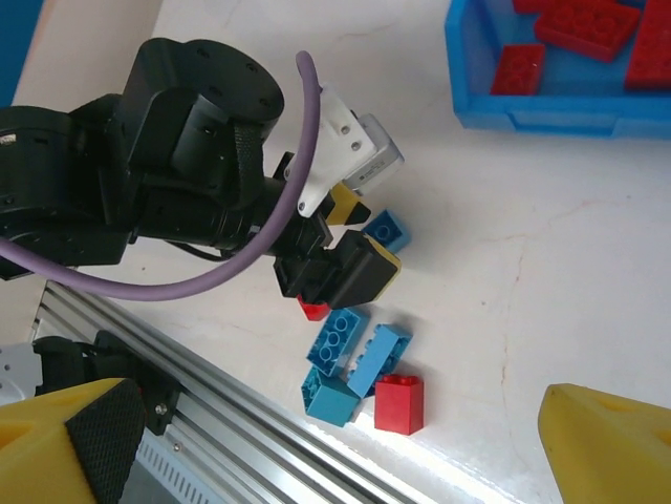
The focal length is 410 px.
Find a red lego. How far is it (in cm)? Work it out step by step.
Pixel: (399, 394)
Opposite edges: (398, 375), (398, 433)
Span in the image = 433 − 375 = 58 px
Real span ≈ 4.5 cm
Depth = focal length × real span / span in the image = 410 × 4.5 / 58 = 31.8 cm
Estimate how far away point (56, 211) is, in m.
0.191
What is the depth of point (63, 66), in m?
0.675
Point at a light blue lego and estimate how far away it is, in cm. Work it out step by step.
Pixel: (329, 401)
Opposite edges: (319, 419), (337, 378)
Span in the image = √((337 − 319)² + (419 − 378)²) = 45 px
Real span ≈ 3.8 cm
Depth = focal length × real span / span in the image = 410 × 3.8 / 45 = 34.6 cm
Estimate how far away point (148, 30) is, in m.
0.772
